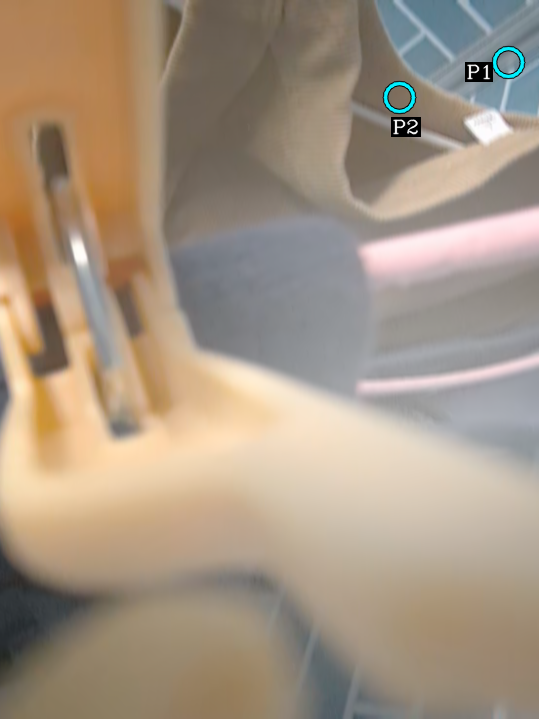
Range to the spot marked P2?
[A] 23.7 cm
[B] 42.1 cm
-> A
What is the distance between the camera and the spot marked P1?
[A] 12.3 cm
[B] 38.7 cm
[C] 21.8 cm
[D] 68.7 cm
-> D
